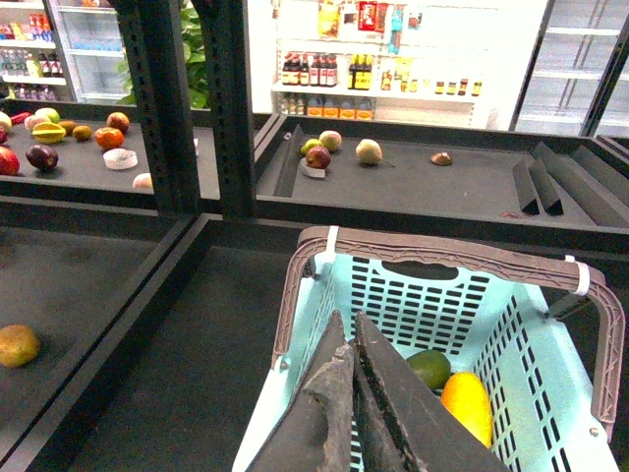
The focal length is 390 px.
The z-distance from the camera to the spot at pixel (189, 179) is 87.5 centimetres.
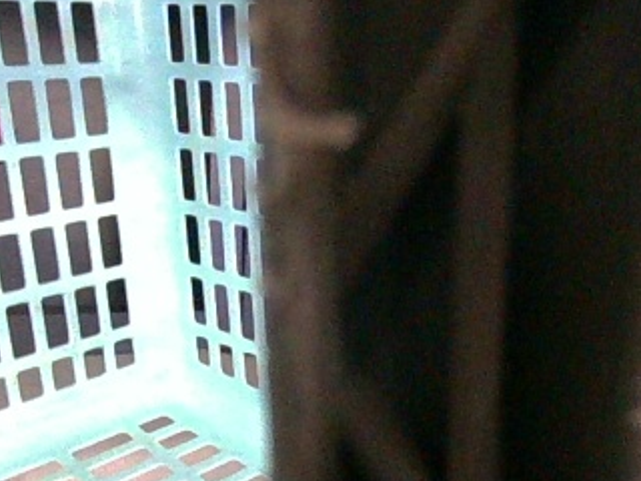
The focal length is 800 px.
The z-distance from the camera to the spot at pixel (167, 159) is 34.1 centimetres.
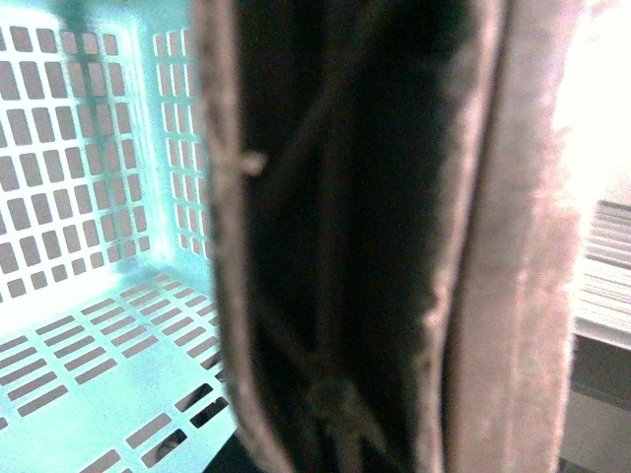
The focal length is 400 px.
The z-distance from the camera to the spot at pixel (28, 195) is 25.7 centimetres.
